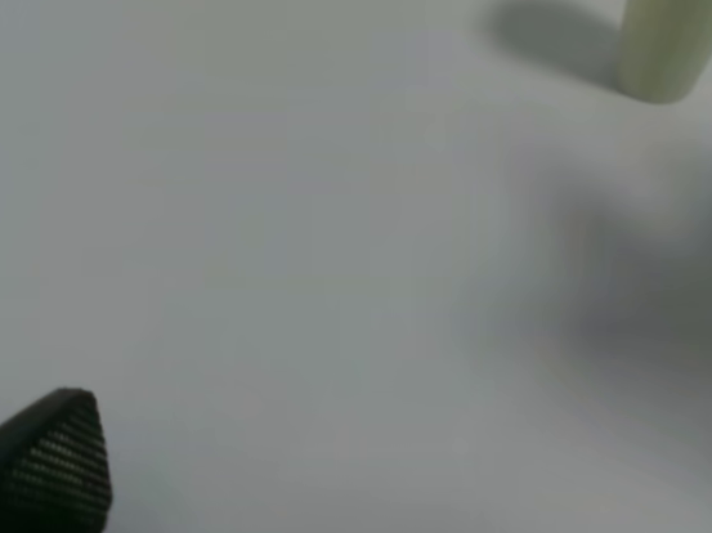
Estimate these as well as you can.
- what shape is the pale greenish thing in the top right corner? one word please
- cylinder
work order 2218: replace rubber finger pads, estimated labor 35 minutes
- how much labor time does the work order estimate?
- the work order estimates 35 minutes of labor.
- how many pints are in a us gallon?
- there are 8 pints in a us gallon.
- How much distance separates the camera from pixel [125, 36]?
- 20.2 inches
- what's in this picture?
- a mostly bare grey-white surface with a pale yellowish-green object cut off at the top right, a soft shadow on the right, and a black ribbed gripper part at the lower left.
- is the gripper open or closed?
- can't tell, only one finger shows
